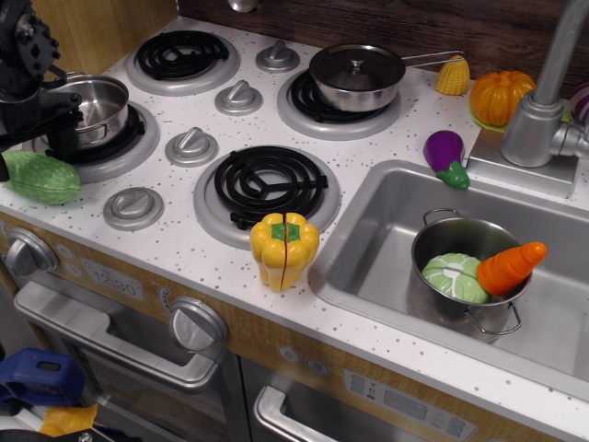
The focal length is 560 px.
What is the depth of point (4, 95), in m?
0.39
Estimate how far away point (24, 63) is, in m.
0.36
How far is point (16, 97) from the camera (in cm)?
39.2
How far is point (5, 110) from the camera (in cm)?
40.4
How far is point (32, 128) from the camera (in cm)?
43.7
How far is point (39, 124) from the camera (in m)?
0.44
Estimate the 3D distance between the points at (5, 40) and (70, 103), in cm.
12.0
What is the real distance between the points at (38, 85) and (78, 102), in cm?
5.6
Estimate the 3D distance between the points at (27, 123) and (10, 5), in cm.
12.5
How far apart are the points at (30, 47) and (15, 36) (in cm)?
2.1
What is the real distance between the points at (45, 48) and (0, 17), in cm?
6.1
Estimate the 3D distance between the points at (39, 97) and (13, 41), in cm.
11.0
